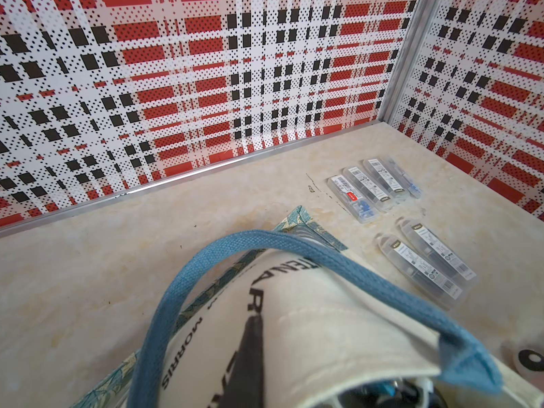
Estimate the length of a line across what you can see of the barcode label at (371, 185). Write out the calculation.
Real size ≈ 10.9 cm
Edge pixels: (351, 167), (386, 200)
Size in pixels = √((386 - 351)² + (200 - 167)²) = 48 px
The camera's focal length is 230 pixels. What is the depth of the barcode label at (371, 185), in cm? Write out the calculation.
Depth = focal length × real size / size in pixels = 230 × 10.9 / 48 = 52.2 cm
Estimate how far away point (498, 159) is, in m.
0.561
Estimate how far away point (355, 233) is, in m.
0.450
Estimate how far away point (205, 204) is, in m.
0.505
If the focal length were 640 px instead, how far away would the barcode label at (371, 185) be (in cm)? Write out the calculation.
Depth = focal length × real size / size in pixels = 640 × 10.9 / 48 = 145.3 cm
